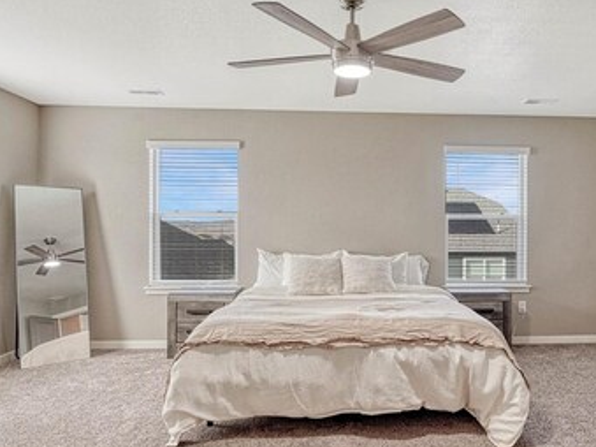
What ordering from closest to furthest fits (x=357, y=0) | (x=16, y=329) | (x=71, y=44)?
(x=357, y=0) → (x=71, y=44) → (x=16, y=329)

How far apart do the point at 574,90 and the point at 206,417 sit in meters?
4.03

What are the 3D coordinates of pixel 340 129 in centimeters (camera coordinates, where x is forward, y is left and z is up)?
(547, -48, 100)

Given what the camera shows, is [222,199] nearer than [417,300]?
No

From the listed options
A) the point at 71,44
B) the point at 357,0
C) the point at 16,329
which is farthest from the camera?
the point at 16,329

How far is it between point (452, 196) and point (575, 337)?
2.05 metres

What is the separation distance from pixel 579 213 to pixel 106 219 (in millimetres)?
5055

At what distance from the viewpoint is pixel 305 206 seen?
5471 millimetres

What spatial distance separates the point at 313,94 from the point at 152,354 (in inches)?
118

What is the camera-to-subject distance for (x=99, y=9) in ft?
10.3

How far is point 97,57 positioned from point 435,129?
3263 mm

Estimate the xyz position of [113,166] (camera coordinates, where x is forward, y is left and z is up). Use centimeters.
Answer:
(561, 187, 59)

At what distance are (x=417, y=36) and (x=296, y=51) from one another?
1.37m

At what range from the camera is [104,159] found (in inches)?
221

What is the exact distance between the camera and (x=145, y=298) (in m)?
5.57

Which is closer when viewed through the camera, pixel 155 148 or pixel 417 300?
pixel 417 300

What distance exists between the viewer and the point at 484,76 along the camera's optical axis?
13.3ft

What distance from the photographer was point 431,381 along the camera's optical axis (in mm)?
3014

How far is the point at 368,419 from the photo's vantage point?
325cm

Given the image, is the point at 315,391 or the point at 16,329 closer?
the point at 315,391

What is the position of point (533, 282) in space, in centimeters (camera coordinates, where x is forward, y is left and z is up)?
(531, -259, -65)

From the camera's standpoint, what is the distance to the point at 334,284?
15.3ft

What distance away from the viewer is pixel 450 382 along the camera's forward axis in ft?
9.83
